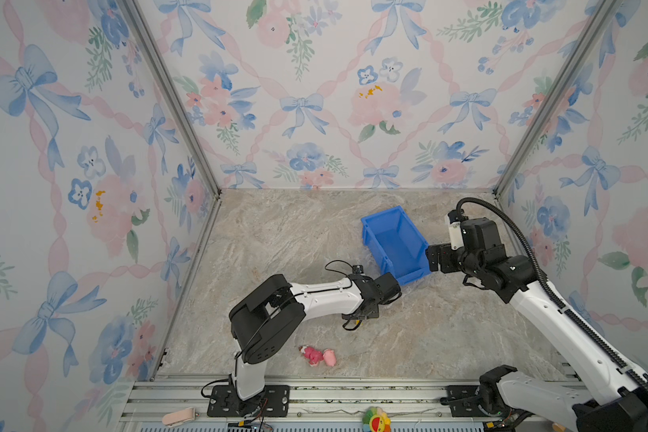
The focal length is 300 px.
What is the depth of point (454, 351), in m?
0.838
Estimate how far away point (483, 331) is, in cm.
86.9
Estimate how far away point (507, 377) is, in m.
0.642
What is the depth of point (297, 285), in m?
0.531
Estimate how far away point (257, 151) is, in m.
1.117
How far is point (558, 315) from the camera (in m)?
0.467
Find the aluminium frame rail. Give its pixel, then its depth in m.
(420, 404), 0.768 m
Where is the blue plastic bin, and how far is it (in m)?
(390, 237), 1.075 m
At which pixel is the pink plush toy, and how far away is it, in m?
(313, 356), 0.793 m
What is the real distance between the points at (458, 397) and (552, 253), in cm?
55.3
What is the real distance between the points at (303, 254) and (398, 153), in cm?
51.8
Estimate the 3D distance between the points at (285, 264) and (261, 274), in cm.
8.3
